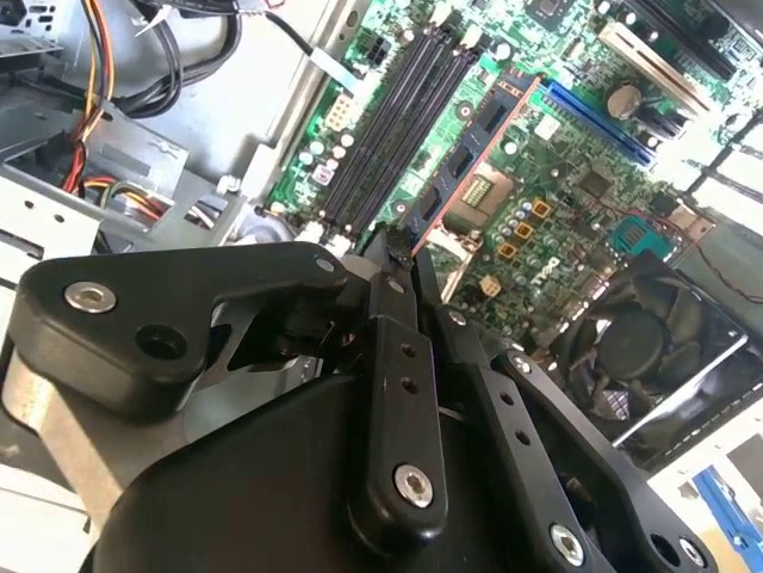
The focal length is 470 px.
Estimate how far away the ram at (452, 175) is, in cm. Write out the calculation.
Physical size ≈ 6.1 cm
Endpoints: (411, 233), (525, 74)
Apparent size = √((525 − 411)² + (233 − 74)²) = 196 px
Distance = focal length × physical size ÷ apparent size = 470 × 6.1 ÷ 196 = 14.6 cm
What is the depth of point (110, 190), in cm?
26.9
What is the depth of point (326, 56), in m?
0.264
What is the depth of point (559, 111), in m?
0.297
